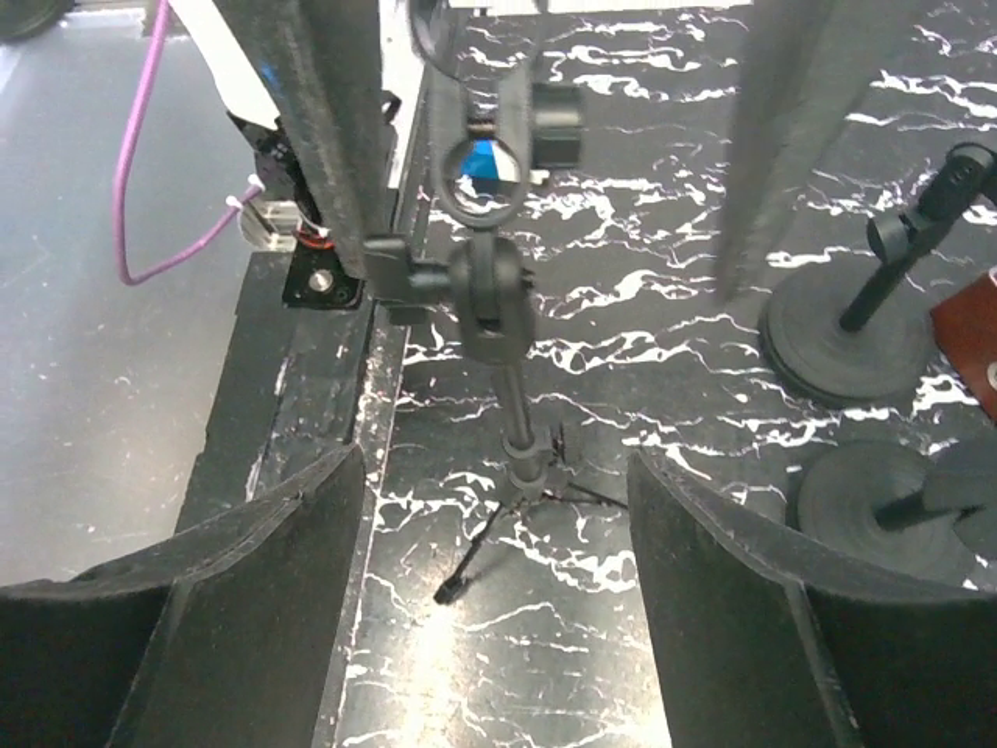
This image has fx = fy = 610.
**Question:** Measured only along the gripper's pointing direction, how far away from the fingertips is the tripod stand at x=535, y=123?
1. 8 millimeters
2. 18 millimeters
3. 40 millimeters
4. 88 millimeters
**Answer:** 3.

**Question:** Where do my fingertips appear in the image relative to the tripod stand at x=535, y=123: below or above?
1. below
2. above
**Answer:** 1.

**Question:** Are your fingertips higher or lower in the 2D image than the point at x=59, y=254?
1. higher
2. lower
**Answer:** 2.

